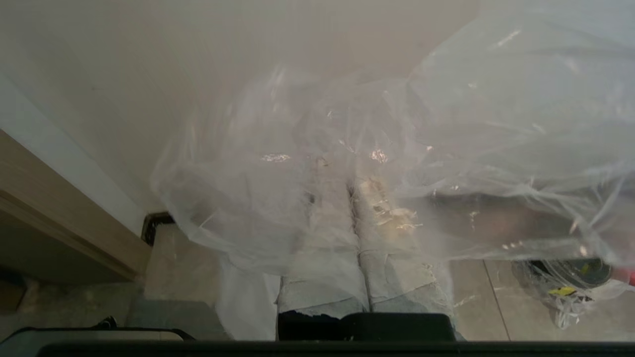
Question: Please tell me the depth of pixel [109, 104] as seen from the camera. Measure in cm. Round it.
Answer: 50cm

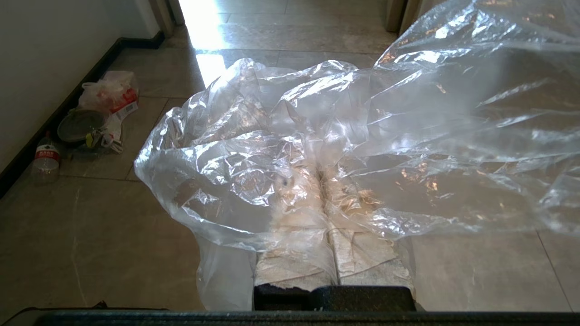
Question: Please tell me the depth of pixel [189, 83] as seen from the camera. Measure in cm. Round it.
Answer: 123cm

